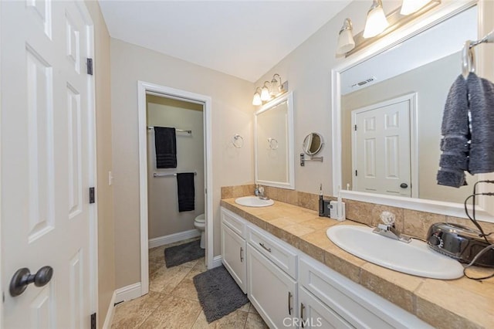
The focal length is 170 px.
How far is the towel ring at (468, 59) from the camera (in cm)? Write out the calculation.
Edges: (467, 40), (467, 76)
Actual size ≈ 14.7 cm
Apparent size = 76 - 40 = 36 px
Distance = focal length × actual size / apparent size = 170 × 14.7 / 36 = 69.4 cm
